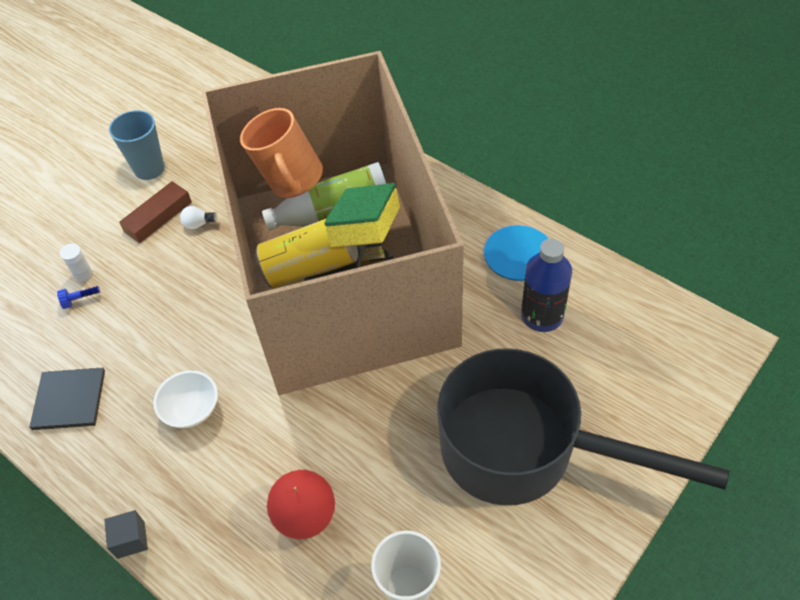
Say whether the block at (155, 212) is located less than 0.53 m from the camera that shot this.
no

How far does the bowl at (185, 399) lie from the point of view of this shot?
around 1.133 m

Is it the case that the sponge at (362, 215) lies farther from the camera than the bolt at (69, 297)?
no

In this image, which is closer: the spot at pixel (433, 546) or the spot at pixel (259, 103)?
the spot at pixel (433, 546)

